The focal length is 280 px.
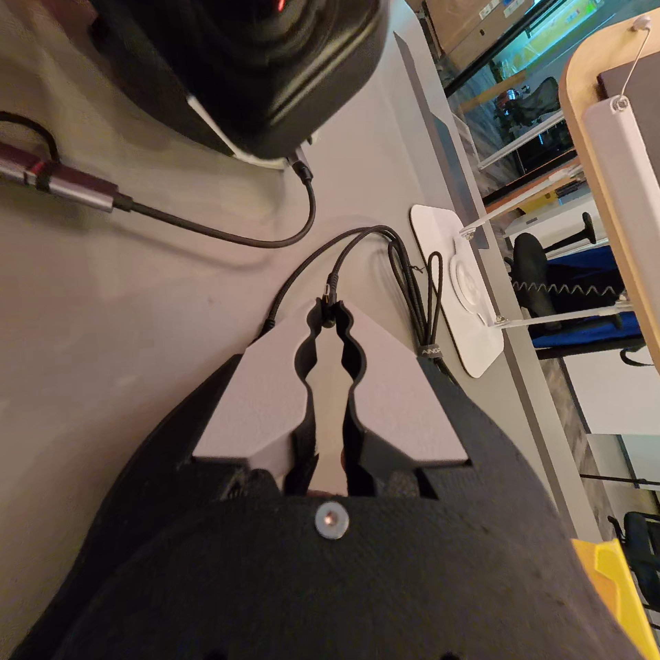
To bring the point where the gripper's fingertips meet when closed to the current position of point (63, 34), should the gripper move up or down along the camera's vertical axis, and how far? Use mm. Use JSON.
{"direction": "up", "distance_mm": 127}

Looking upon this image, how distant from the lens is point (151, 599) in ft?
0.134

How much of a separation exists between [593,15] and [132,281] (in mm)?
6251

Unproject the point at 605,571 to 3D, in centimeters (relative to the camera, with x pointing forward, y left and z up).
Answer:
(17.9, -17.8, -15.6)

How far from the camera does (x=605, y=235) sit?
3.156m

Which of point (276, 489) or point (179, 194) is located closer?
point (276, 489)

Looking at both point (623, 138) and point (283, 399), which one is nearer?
point (283, 399)

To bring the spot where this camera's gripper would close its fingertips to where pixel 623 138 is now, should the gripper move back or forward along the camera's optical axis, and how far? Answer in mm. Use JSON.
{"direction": "forward", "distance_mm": 68}

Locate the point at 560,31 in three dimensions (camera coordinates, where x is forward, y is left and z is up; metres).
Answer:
(3.715, -3.097, 4.001)

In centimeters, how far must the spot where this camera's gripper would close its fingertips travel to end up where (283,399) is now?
8.3

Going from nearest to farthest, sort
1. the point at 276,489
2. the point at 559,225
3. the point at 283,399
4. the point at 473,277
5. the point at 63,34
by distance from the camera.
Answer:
the point at 276,489, the point at 283,399, the point at 63,34, the point at 473,277, the point at 559,225

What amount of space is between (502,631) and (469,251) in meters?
0.457

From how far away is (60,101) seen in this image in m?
0.125

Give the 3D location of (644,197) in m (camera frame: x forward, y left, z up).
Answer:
(0.220, -0.250, 0.106)

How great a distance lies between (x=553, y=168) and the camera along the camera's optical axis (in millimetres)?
1505

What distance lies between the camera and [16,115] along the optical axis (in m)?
0.112

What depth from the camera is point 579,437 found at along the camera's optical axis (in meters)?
3.547

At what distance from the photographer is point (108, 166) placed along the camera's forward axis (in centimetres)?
13.2

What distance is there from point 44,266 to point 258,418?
0.111m

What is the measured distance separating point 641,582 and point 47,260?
10.029ft

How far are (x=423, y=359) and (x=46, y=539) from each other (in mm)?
139

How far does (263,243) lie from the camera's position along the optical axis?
0.164 meters

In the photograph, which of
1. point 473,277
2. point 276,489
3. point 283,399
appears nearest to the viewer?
point 276,489

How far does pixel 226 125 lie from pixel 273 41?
23mm

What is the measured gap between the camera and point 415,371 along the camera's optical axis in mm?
89

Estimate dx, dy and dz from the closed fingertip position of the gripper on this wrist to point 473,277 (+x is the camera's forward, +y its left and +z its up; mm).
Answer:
(243, -205, 61)
